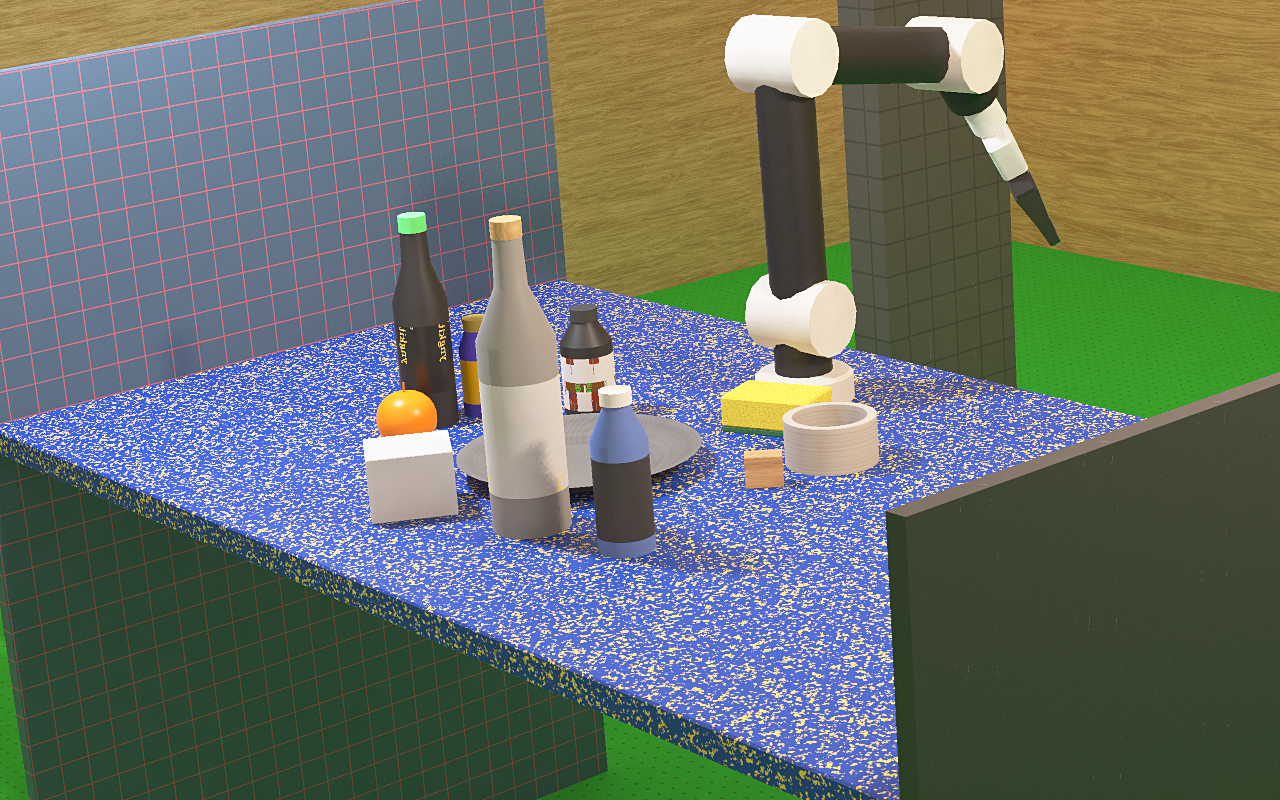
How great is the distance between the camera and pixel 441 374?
2915mm

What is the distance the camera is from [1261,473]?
2.085 metres

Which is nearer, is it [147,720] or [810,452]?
[810,452]

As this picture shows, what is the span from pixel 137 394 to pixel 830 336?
2.744ft

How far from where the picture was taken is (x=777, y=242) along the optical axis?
285.0cm

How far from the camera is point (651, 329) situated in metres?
3.262

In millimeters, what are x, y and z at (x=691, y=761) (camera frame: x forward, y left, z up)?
(3752, -71, -500)

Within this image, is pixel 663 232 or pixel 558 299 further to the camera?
pixel 663 232

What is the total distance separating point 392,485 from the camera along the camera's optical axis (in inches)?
103.36

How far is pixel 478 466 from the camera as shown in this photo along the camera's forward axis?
2740mm

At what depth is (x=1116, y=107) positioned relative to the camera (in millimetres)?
6164

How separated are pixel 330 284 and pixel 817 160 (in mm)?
748

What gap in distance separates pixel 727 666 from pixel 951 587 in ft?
1.216

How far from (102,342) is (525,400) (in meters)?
0.805

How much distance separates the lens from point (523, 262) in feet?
8.254

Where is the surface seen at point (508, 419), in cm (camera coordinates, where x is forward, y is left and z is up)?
(252.7, 12.3, -1.8)

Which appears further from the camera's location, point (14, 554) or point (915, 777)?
point (14, 554)

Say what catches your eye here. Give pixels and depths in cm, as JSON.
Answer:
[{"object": "block", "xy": [763, 469], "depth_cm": 264.7}]
